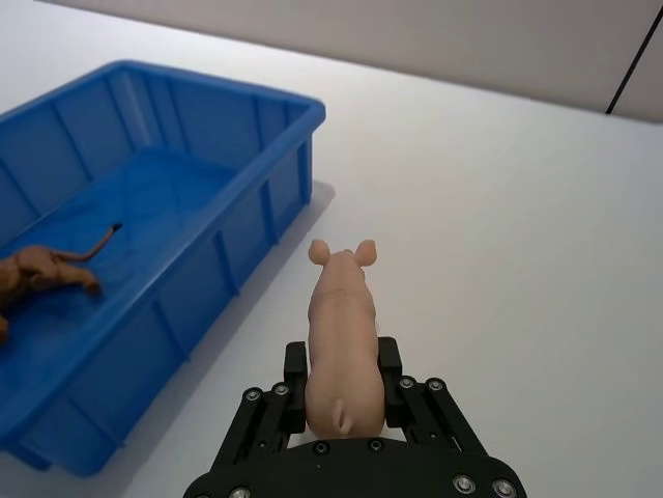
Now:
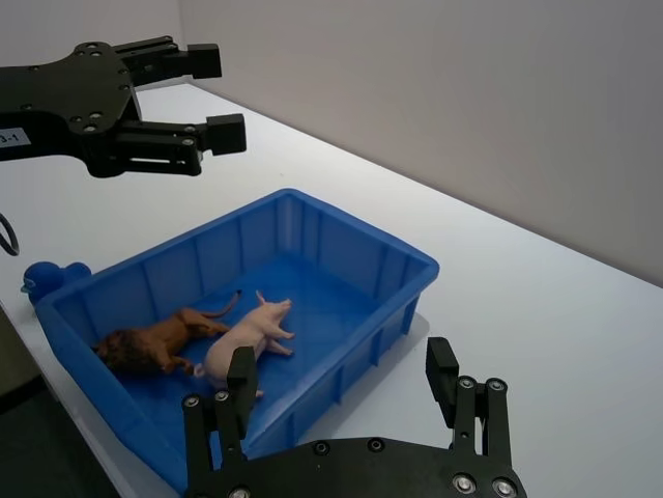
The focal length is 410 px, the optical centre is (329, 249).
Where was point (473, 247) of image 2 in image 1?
[370, 104]
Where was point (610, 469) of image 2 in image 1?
[549, 282]
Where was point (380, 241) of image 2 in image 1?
[248, 94]
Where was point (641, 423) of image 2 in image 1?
[570, 231]
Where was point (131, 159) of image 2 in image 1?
out of view
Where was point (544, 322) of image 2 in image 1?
[458, 160]
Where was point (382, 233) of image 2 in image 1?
[250, 86]
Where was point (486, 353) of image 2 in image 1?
[402, 203]
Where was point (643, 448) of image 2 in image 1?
[576, 253]
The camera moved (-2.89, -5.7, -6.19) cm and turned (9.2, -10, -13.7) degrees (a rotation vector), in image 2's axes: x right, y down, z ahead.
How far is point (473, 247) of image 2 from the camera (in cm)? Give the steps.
In image 1: (370, 104)
Lens distortion: small
Without the rotation = (370, 104) rotated by (-9.2, 10, 13.7) degrees = (466, 192)
Shift in y = 192 − 247 = -55 px
Pixels from centre = 192 − 249 = -57 px
Depth = (focal length × move down − pixels from centre × move ahead) ÷ shift = (410 × (-5.7) − (-57) × (-6.19)) ÷ (-55) = (-2337 − 352.83) ÷ (-55) = -2689.83 ÷ (-55) = 48.9 cm
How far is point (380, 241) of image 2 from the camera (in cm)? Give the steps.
In image 1: (248, 94)
Lens distortion: small
Without the rotation = (248, 94) rotated by (-9.2, 10, 13.7) degrees = (351, 161)
Shift in y = 161 − 241 = -80 px
Pixels from centre = 161 − 249 = -88 px
Depth = (focal length × move down − pixels from centre × move ahead) ÷ shift = (410 × (-5.7) − (-88) × (-6.19)) ÷ (-80) = (-2337 − 544.72) ÷ (-80) = -2881.72 ÷ (-80) = 36.0 cm
